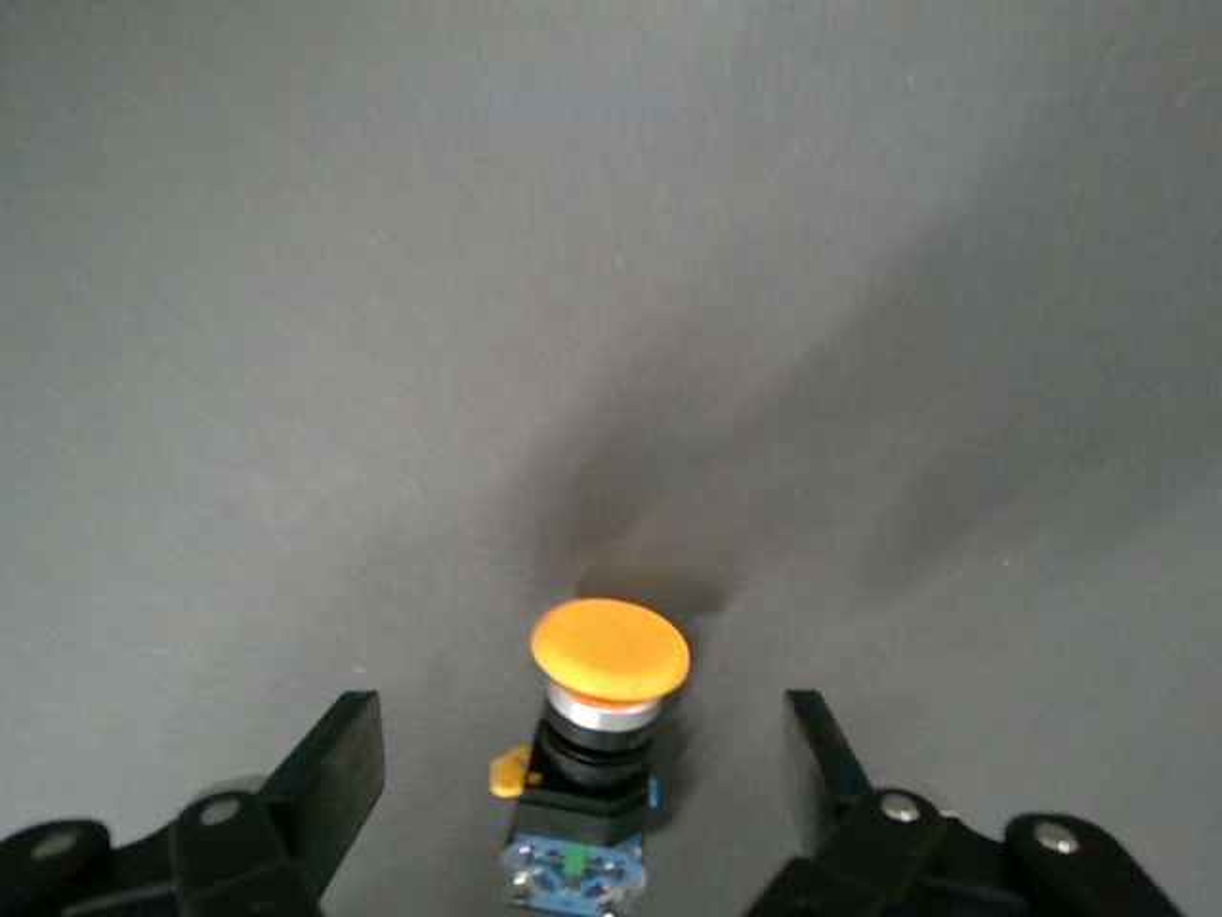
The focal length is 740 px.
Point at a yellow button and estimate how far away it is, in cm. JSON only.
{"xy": [613, 650], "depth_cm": 17.2}
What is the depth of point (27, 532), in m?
0.196
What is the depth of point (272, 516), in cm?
19.4
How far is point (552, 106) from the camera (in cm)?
16.9
